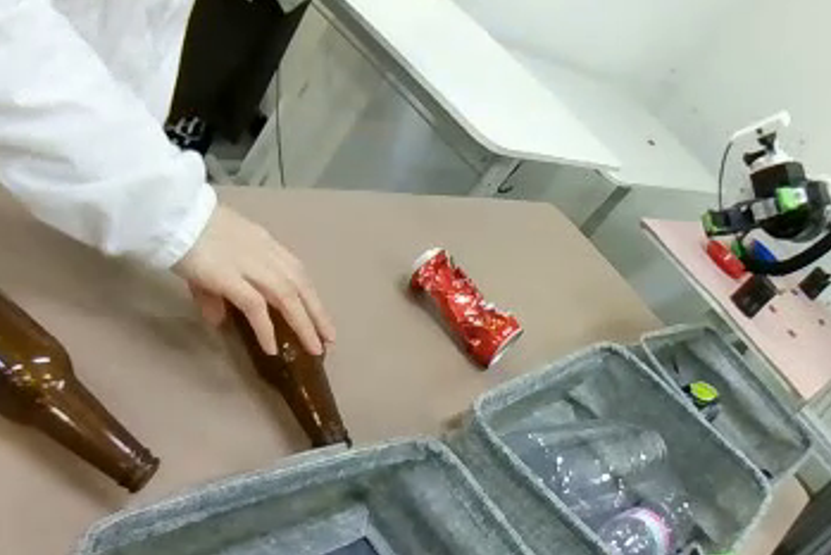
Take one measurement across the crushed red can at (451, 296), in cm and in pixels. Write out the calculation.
Actual size ≈ 12.1 cm
Edge pixels: (417, 261), (504, 349)
Size in the image = √((504 - 417)² + (349 - 261)²) = 124 px
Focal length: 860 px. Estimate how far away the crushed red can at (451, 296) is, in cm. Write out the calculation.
Distance = focal length · actual size / size in the image = 860 · 12.1 / 124 = 83.9 cm
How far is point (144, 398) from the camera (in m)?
0.551
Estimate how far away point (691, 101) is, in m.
3.909
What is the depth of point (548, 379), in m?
0.738
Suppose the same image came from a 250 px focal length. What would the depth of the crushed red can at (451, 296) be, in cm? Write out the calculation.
Distance = focal length · actual size / size in the image = 250 · 12.1 / 124 = 24.4 cm
